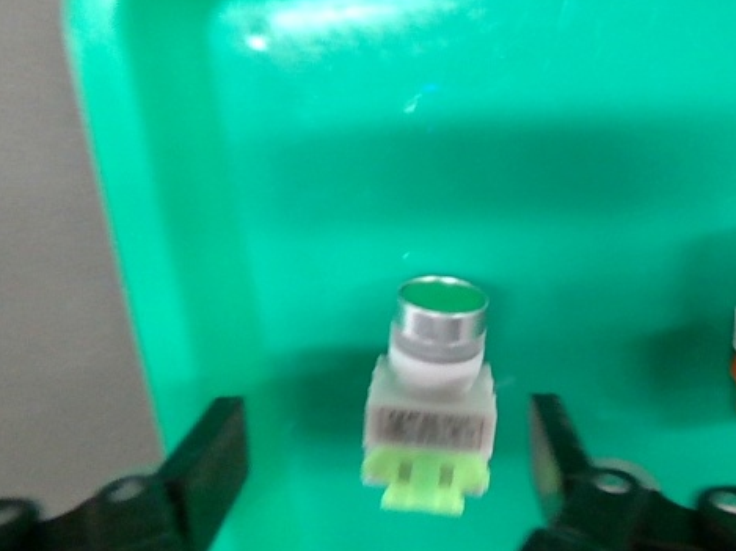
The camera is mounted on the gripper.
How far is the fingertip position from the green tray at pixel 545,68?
11.3 centimetres

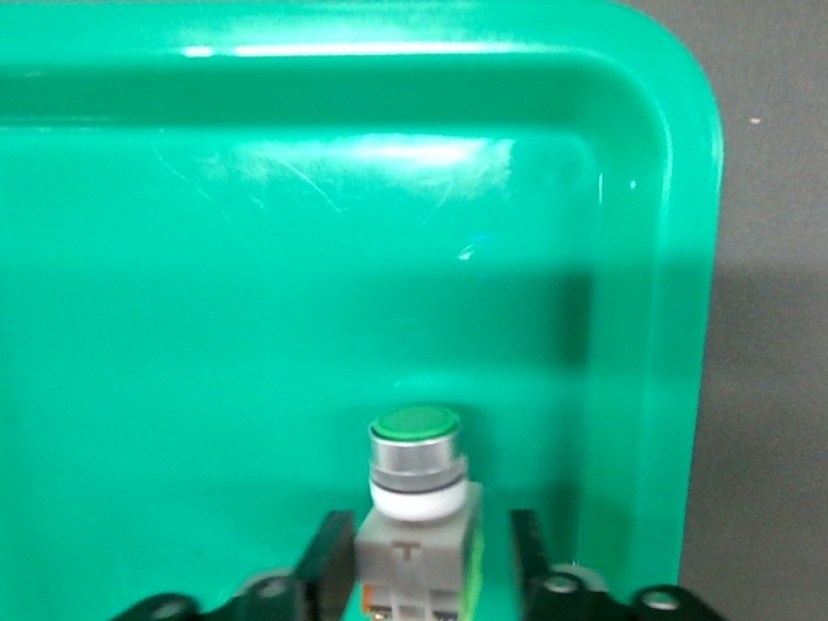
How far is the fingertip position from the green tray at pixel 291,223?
10.9 centimetres

